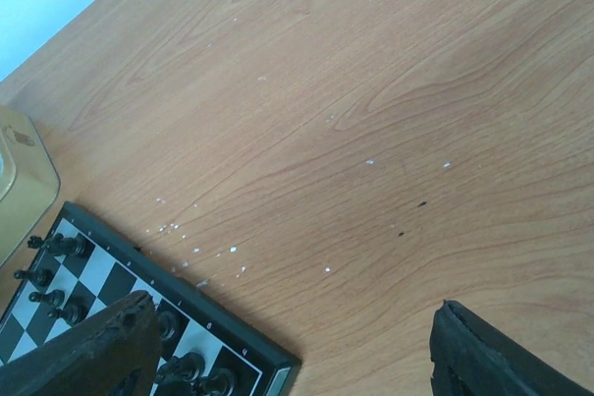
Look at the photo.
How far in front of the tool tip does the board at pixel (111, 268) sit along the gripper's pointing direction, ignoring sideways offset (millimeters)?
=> Looks like 169 millimetres.
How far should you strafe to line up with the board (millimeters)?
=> Maybe 150 millimetres left.
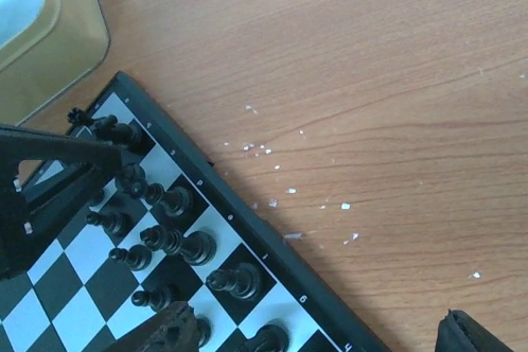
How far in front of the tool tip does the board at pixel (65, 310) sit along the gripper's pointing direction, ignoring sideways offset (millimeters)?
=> Looks like 120 millimetres.
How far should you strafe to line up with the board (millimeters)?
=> Maybe 161 millimetres left.
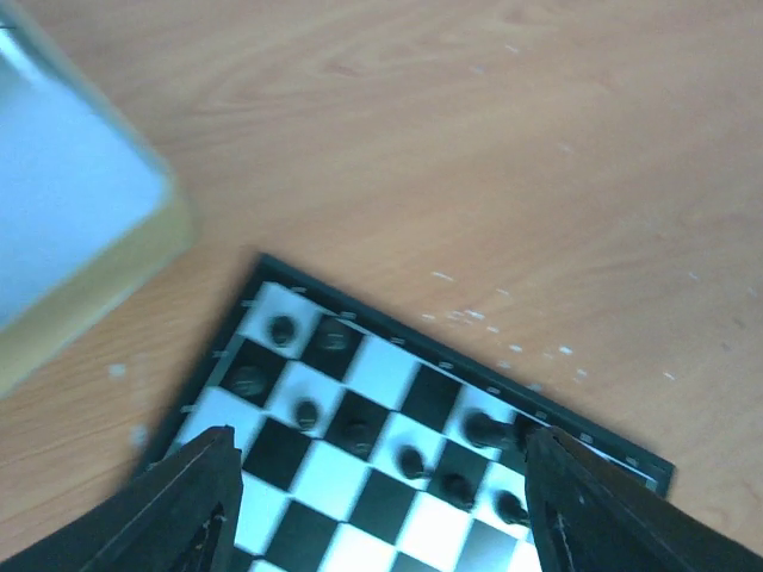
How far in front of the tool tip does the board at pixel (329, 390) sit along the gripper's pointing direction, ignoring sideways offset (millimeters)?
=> Looks like 136 millimetres.
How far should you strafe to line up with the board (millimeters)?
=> Maybe 29 millimetres left.
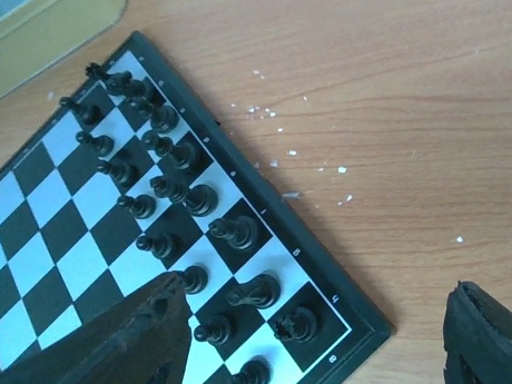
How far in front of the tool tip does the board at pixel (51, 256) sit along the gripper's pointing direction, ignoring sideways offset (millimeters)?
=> Looks like 150 millimetres.
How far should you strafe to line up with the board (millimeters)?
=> Maybe 180 millimetres left.
